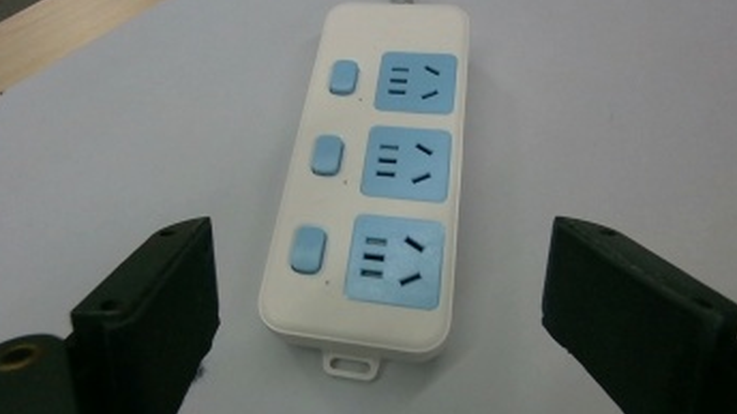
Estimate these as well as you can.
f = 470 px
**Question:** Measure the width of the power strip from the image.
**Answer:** 70 mm

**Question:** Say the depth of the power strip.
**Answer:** 170 mm

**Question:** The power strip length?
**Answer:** 173 mm

